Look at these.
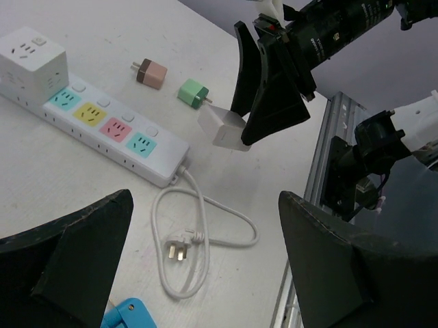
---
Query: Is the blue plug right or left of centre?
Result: left
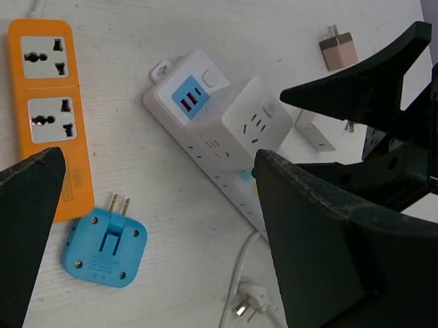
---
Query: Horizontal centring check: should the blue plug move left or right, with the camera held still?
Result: right
